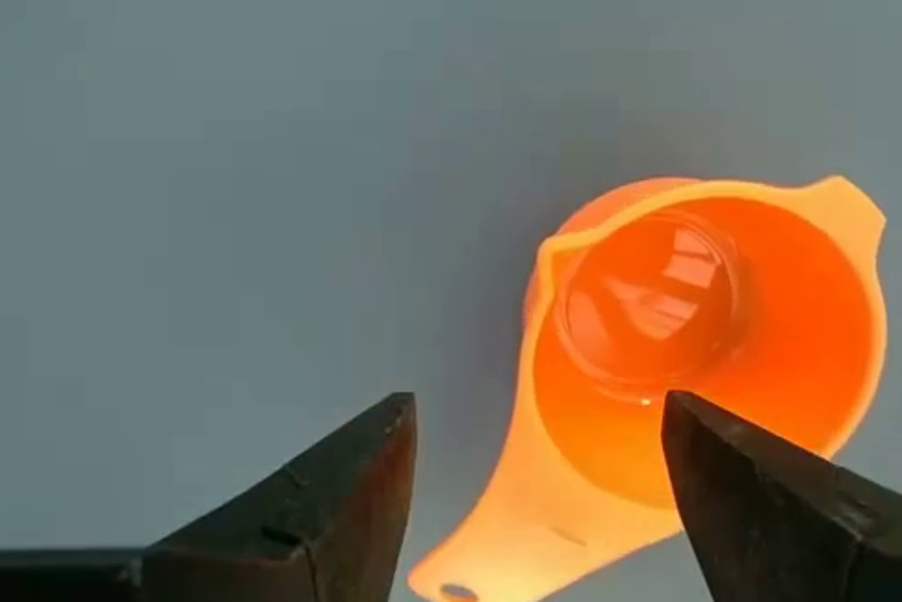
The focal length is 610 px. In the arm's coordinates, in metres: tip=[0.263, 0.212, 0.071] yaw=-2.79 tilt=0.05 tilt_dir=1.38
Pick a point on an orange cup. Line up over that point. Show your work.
Orange cup: pixel (696, 372)
Where the gripper would land: (538, 286)
Gap right in the image ≈ 0.049 m
Gap up in the image ≈ -0.024 m
Image right, in the arm's axes = (cos(yaw), sin(yaw)) = (cos(-2.79), sin(-2.79)) = (-0.939, -0.344)
Image up, in the arm's axes = (-sin(yaw), cos(yaw)) = (0.344, -0.939)
Move = gap right × image right + gap up × image up = 0.049 × (-0.939, -0.344) + (-0.024) × (0.344, -0.939) = (-0.054, 0.006) m
Goal = tip + move = (0.263, 0.212) + (-0.054, 0.006) = (0.209, 0.218) m
Distance to move = √((-0.054)² + 0.006²) = 0.054 m
Lined up to begin with (within 0.02 m)? 0.054 ≥ 0.02, so no
